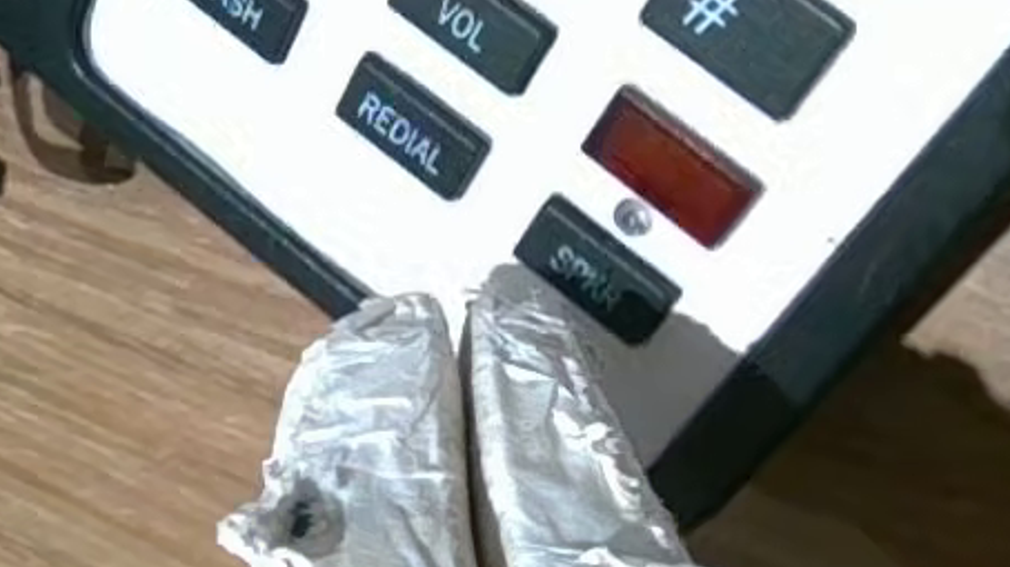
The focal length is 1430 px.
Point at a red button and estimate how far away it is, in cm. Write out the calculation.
Pixel: (672, 165)
Edge pixels: (604, 114), (740, 222)
Size in pixels = √((740 − 604)² + (222 − 114)²) = 174 px
Physical size ≈ 1.4 cm
Distance from the camera = focal length × physical size ÷ size in pixels = 1430 × 1.4 ÷ 174 = 11.5 cm
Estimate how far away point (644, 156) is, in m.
0.114
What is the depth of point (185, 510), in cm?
19.4
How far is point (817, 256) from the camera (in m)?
0.111
